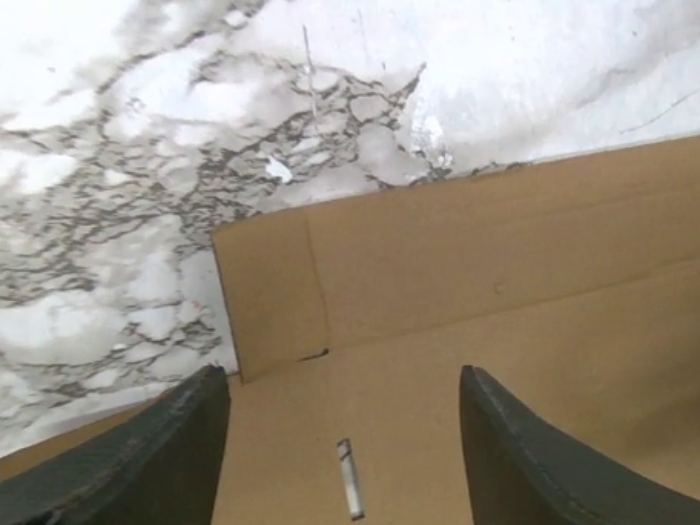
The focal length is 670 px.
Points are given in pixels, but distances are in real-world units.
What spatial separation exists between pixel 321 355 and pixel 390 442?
40 mm

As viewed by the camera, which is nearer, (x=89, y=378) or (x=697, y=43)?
(x=89, y=378)

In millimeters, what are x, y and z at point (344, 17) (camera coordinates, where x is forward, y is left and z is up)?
(213, 2, 77)

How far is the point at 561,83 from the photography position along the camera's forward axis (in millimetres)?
228

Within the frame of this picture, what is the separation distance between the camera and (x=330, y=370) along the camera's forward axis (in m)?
0.222

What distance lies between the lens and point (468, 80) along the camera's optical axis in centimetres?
22.2

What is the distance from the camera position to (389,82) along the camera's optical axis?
0.712 feet

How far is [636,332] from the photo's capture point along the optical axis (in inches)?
9.56

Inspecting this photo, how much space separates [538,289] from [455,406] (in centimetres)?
5.0

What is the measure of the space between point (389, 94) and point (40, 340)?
5.22 inches

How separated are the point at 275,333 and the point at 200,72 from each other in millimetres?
84

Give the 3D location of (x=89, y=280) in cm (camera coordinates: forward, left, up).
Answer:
(20.5, 7.9, -0.6)

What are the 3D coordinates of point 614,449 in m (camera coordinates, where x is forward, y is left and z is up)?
(0.247, -0.101, -0.071)

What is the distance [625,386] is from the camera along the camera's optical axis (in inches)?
9.62

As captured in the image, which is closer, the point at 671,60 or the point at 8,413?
the point at 8,413

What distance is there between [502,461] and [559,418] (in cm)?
15.8

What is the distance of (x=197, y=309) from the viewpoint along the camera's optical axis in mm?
212

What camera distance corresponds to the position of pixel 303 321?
0.218 meters

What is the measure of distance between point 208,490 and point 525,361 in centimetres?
14.3

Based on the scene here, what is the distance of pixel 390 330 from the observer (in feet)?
0.736
